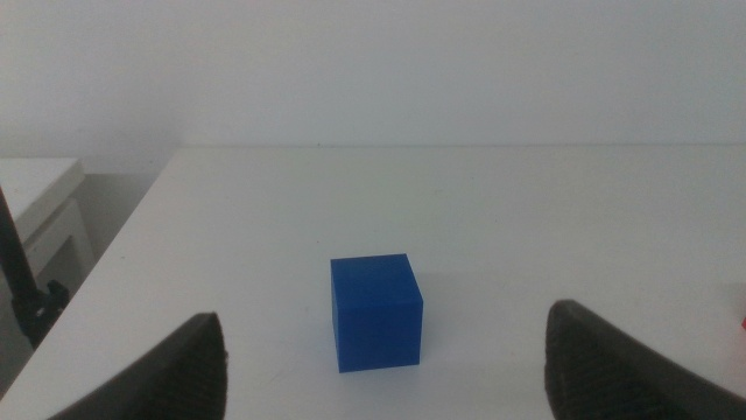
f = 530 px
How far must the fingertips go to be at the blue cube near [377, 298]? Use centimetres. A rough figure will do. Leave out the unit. 19
